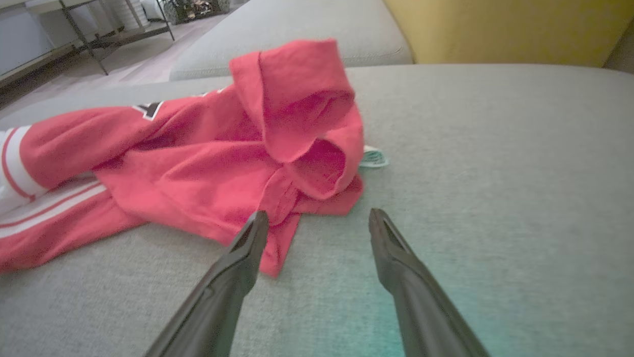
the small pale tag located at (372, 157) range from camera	19.5 cm
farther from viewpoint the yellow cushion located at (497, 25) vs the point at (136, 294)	The yellow cushion located at (497, 25)
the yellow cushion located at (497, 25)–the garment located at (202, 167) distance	49.5 cm
